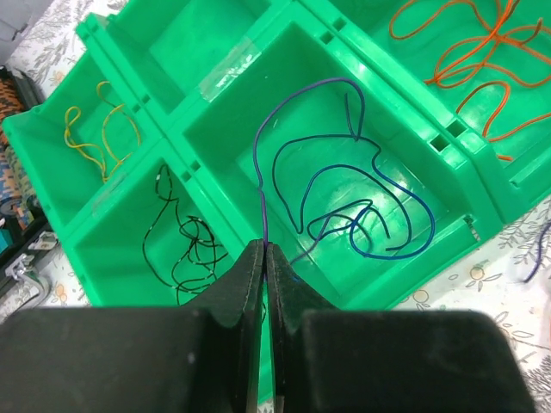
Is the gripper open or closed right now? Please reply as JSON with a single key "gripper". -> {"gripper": "closed"}
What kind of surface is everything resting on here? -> Everything rests on a pale surface with a floral pattern, like a printed tablecloth.
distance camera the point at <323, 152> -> 0.266 metres
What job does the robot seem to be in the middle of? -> Sorting cords by colour into compartments
